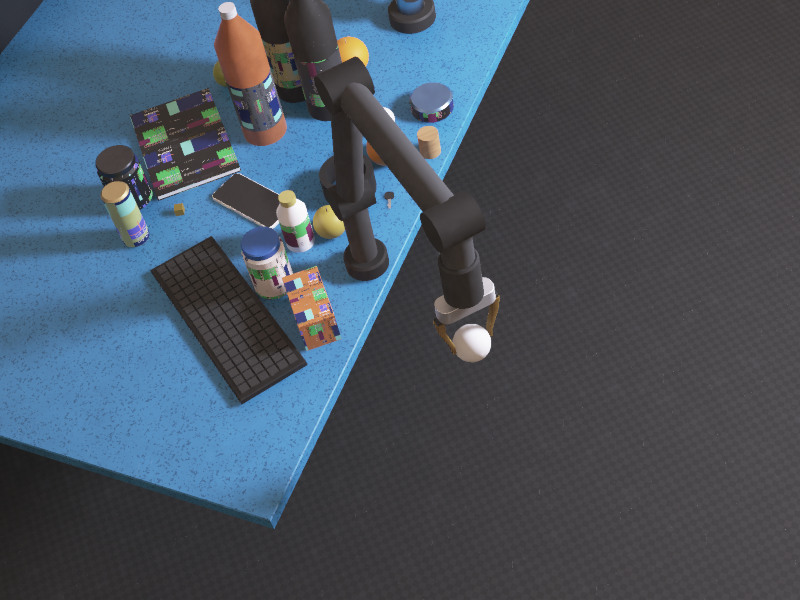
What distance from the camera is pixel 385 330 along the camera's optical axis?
116.83 inches

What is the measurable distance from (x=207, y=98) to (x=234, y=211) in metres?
0.319

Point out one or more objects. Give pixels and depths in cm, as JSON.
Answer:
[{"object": "phone", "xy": [249, 200], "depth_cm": 230.0}, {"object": "bottle", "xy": [294, 222], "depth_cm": 215.0}]

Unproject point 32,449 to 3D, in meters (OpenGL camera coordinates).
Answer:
(-0.622, -0.253, -2.051)

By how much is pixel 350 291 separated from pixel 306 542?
75.4 centimetres

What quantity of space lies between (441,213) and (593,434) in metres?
1.279

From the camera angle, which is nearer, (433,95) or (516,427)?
(433,95)

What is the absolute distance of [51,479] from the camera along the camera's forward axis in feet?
9.317

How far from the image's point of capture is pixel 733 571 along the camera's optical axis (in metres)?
2.481

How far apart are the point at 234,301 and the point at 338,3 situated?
821mm

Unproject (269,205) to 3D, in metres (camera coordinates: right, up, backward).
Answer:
(-0.246, 0.178, -2.285)

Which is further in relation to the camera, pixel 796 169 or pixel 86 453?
pixel 796 169

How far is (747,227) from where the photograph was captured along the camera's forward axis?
3.006m

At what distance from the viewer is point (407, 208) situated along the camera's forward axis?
2.245 meters

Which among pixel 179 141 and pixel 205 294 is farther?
pixel 179 141

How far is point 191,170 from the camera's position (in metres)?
2.364

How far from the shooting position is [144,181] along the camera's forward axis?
2.306 metres

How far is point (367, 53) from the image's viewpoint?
2451mm
